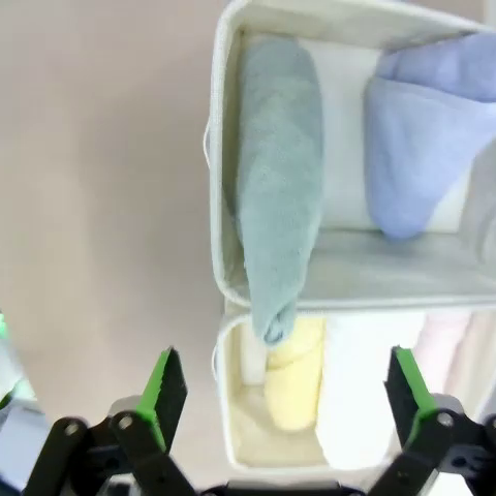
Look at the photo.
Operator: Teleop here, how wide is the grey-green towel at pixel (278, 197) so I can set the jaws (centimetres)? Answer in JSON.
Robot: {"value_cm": 6.1}
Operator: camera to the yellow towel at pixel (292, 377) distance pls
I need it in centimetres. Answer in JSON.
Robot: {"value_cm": 39.5}
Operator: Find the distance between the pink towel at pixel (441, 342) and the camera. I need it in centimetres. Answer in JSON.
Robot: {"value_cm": 39.1}
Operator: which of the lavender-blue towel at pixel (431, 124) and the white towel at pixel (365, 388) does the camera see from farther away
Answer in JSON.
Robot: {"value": "white towel"}
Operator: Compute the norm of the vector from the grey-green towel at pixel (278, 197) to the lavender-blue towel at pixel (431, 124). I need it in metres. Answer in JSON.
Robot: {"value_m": 0.120}
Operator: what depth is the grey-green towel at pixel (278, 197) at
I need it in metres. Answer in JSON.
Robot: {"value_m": 0.239}
